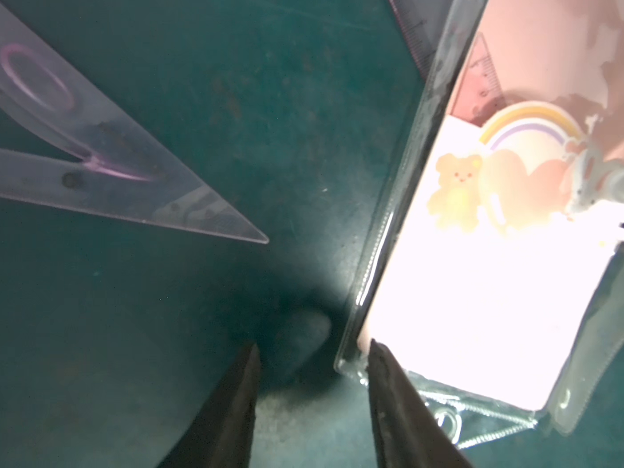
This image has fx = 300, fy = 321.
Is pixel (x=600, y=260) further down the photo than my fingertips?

no

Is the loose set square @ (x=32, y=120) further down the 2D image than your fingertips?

no

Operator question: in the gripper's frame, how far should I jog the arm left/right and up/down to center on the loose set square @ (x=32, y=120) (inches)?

left: 3.1 in, up: 2.7 in

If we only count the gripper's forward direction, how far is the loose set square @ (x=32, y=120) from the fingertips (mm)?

~19 mm

